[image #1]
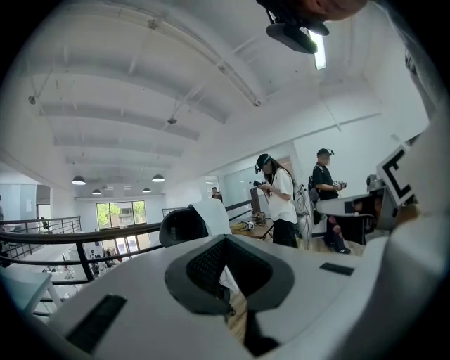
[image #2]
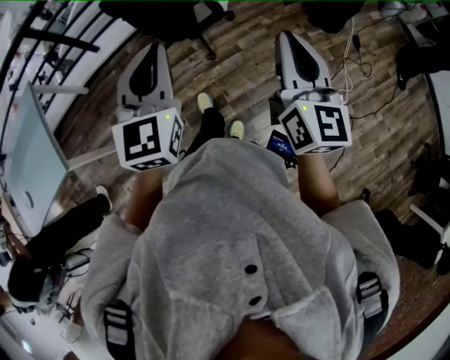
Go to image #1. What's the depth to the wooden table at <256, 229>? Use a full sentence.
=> The distance between the lens and the wooden table at <256, 229> is 125 centimeters.
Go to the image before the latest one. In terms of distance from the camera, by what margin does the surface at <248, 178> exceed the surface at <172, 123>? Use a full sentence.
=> The extra depth of the surface at <248, 178> over the surface at <172, 123> is 290 centimeters.
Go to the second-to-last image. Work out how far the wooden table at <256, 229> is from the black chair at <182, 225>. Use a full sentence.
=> The Euclidean distance from the wooden table at <256, 229> to the black chair at <182, 225> measures 108 centimeters.
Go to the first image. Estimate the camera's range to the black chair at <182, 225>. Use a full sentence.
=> The photo places the black chair at <182, 225> at a depth of 45 centimeters.
